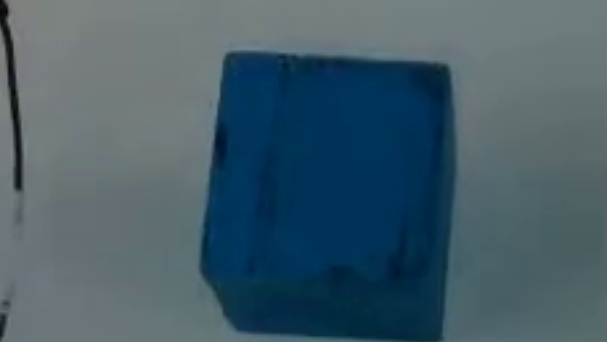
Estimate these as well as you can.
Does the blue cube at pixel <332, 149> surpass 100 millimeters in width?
No
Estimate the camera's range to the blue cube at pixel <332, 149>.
34.3 centimeters
